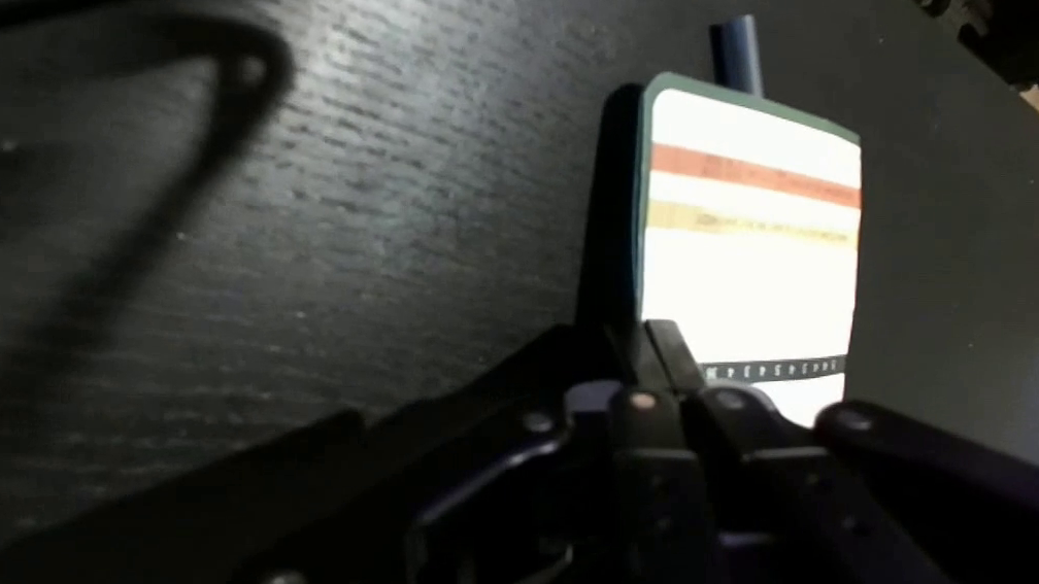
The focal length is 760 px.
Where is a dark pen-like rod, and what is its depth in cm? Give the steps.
Position in the image: (742, 56)
Opposite edges: (730, 18), (739, 91)
Span in the image = sqrt((739 - 730)**2 + (91 - 18)**2) = 74 px
Physical span ~ 1.8 cm
Distance from the camera = focal length * physical span / span in the image = 760 * 1.8 / 74 = 18.5 cm
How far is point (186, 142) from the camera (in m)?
0.125
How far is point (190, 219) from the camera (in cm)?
12.7
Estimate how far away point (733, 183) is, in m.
0.191
